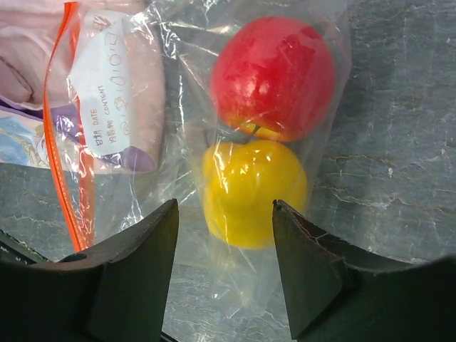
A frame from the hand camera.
(1) Reading the photo row by row from the top, which of the red fake fruit seen at (273, 80) or the yellow fruit seen at (254, 174) would you reach first?
Solution: the red fake fruit
(2) A curtain is raised over the photo from its bottom edge. Which of the yellow fruit seen at (254, 174) or the red fake fruit seen at (273, 80) gets covered first?
Solution: the yellow fruit
